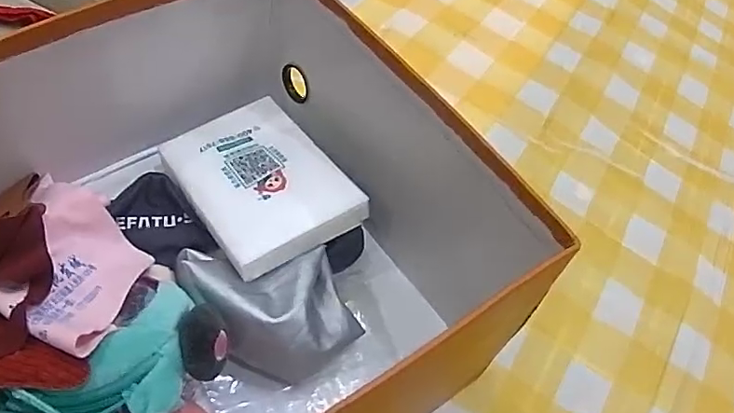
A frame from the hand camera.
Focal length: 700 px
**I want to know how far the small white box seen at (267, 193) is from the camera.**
Approx. 13.2 inches.

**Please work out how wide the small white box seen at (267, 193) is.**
Approx. 2.7 inches.

